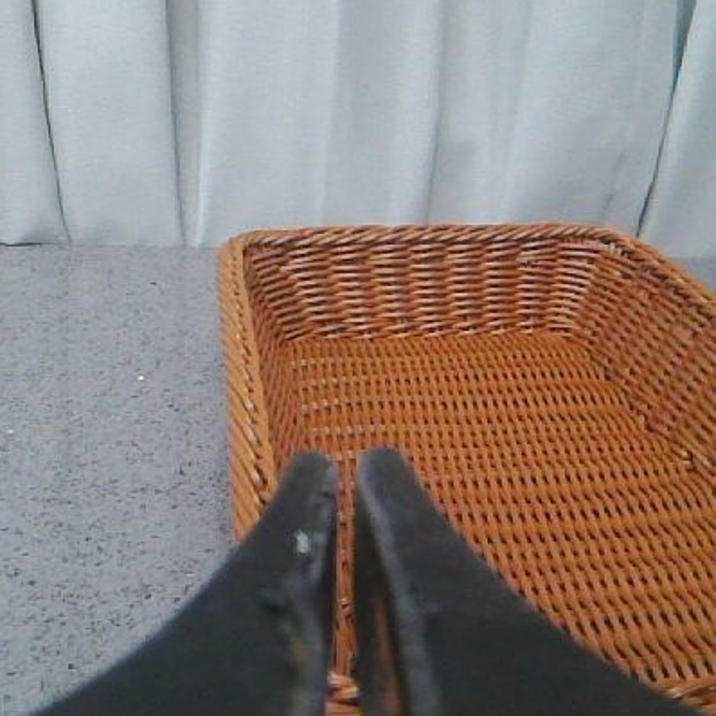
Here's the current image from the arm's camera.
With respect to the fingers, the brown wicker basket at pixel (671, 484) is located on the right.
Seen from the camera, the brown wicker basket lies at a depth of 38.6 centimeters.
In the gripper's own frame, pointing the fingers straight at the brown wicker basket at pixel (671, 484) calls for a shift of 14.6 centimeters to the right and 13.7 centimeters down.
